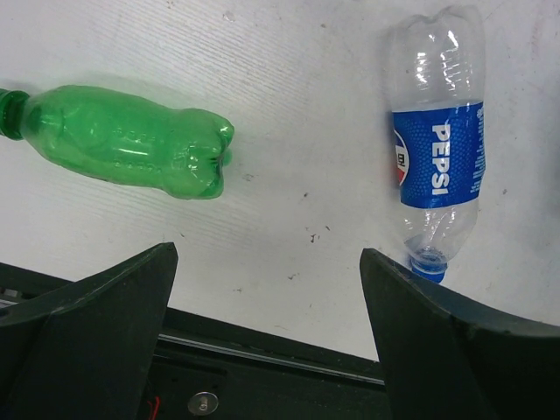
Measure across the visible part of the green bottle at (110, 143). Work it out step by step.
Physical size ~ 5.6 cm
Opposite edges: (103, 180), (122, 92)
Apparent size = sqrt((122 - 103)**2 + (180 - 92)**2) = 90 px
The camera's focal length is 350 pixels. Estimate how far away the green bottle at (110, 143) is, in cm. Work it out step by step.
Distance = focal length * physical size / apparent size = 350 * 5.6 / 90 = 21.8 cm
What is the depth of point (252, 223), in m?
0.30
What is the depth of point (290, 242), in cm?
31.2
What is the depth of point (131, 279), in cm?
10.7
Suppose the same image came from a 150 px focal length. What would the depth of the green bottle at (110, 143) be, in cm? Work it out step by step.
Distance = focal length * physical size / apparent size = 150 * 5.6 / 90 = 9.3 cm
